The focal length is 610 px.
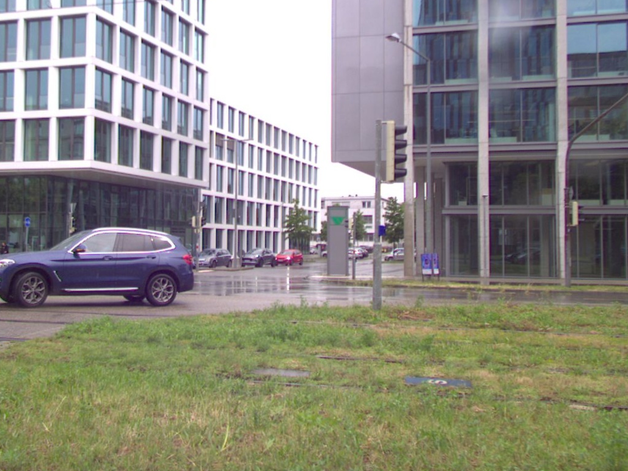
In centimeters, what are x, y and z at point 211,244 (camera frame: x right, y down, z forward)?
(-1098, 93, 6426)

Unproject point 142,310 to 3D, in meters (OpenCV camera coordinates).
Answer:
(-3.59, 1.53, 12.43)

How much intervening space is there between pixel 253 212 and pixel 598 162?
43.4 meters

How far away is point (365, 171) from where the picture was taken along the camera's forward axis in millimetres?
41817

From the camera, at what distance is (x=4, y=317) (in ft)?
34.0

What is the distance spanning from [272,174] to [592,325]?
228 ft

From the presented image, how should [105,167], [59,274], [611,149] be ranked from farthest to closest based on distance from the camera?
[105,167] → [611,149] → [59,274]

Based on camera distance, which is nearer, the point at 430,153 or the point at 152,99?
the point at 430,153

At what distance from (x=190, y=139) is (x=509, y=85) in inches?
1031

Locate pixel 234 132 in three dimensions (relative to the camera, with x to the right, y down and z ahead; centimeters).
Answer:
(-931, -1154, 6958)

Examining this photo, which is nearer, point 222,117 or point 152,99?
point 152,99

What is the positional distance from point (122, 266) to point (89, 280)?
2.53 feet

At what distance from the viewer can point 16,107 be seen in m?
39.3

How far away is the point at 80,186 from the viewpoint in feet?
146

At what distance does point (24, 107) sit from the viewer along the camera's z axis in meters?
39.5

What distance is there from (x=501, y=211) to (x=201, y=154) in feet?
88.1

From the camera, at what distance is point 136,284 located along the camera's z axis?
42.0ft

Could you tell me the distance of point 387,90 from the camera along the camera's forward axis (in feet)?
124

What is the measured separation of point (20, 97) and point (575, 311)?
125ft

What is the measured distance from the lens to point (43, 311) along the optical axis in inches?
458

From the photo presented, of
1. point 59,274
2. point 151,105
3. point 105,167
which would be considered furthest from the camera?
point 151,105

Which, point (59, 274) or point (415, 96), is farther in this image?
point (415, 96)

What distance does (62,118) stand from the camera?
38893mm
